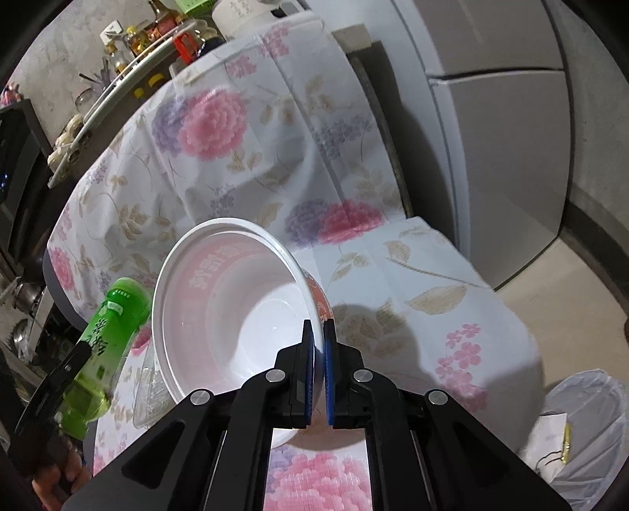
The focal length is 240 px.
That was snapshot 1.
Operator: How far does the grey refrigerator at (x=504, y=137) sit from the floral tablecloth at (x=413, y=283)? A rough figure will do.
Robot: Approximately 358 mm
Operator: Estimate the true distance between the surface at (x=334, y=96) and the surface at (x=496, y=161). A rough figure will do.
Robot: Approximately 321 mm
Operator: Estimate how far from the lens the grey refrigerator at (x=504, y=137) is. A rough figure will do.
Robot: Approximately 296 mm
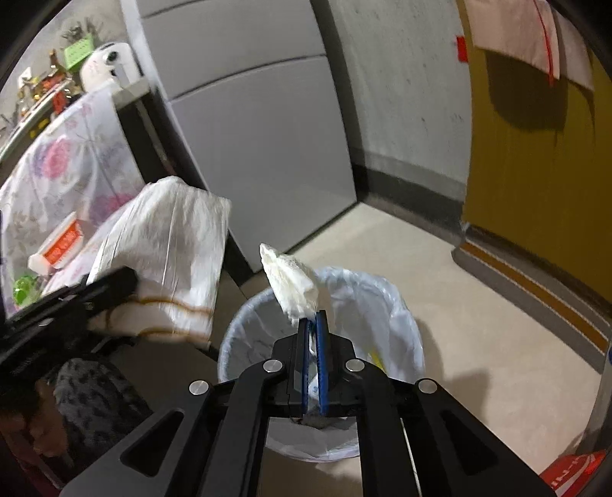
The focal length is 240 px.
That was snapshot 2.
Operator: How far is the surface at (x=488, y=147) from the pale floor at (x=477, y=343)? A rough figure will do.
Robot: Approximately 496 mm
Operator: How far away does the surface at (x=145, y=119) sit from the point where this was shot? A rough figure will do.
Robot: Approximately 463 mm
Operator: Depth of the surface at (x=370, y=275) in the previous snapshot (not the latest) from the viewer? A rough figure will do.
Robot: Approximately 274 mm
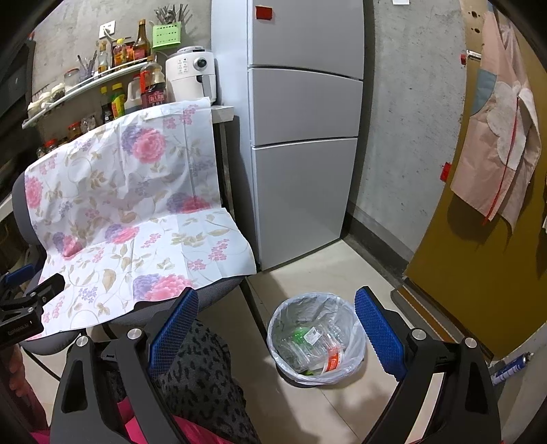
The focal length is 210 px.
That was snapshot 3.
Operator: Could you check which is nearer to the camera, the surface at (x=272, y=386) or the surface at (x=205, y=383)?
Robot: The surface at (x=205, y=383)
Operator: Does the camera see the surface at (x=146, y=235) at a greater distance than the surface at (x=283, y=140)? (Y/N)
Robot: N
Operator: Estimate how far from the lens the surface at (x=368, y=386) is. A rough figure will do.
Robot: Approximately 583 mm
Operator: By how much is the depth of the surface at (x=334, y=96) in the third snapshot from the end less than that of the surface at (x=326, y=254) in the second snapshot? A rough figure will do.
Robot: 551 mm
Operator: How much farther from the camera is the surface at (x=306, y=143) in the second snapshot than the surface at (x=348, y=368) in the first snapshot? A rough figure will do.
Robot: 589 mm
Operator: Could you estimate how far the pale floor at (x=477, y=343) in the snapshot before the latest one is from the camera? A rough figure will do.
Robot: Approximately 456 mm
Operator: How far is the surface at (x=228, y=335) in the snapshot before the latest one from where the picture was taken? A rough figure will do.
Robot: Approximately 325 mm
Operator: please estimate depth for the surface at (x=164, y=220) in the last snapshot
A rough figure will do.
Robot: Approximately 621 mm
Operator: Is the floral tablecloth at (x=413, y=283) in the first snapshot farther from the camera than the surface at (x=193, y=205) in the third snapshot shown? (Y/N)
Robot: N
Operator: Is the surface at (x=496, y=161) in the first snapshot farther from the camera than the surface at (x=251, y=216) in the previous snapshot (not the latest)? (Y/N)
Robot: N
